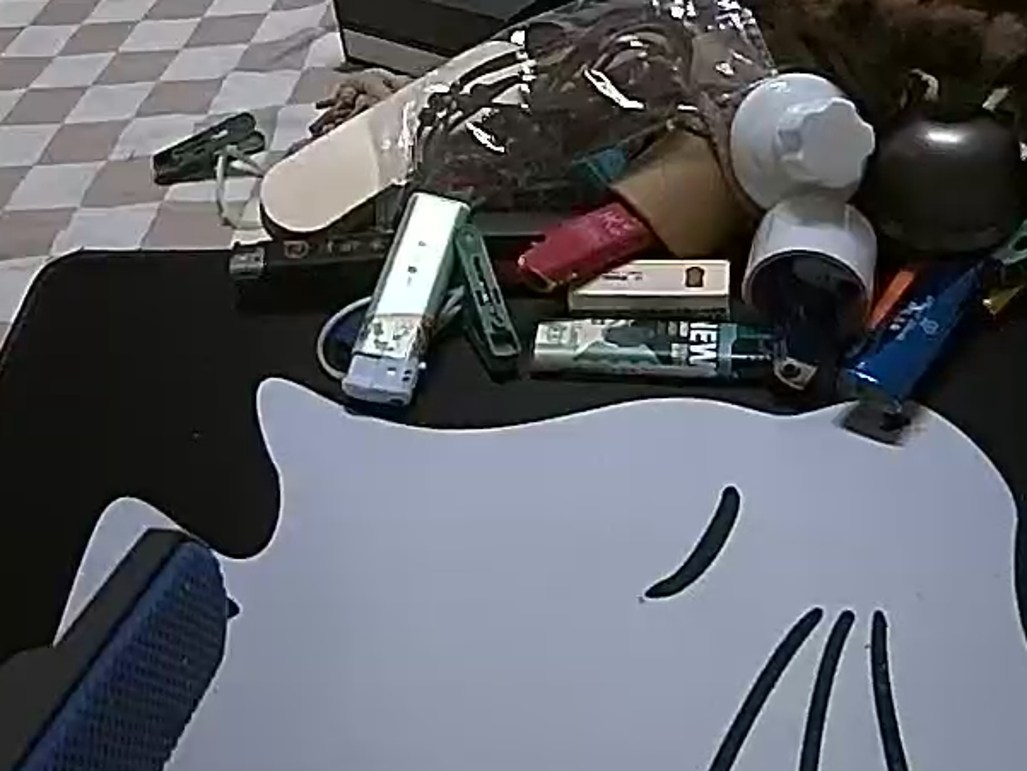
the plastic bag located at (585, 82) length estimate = 14.0 cm
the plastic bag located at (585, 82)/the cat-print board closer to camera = the cat-print board
